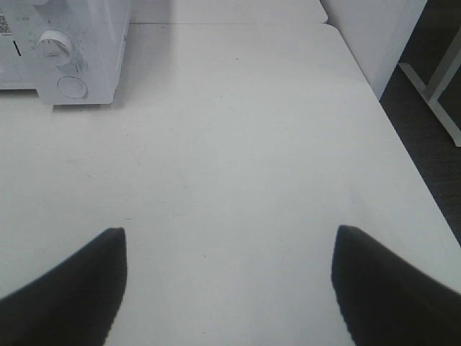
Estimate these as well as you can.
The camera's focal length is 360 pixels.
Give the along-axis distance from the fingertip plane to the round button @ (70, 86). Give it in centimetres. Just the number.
37.9
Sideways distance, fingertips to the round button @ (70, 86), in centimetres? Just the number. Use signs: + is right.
-20.0
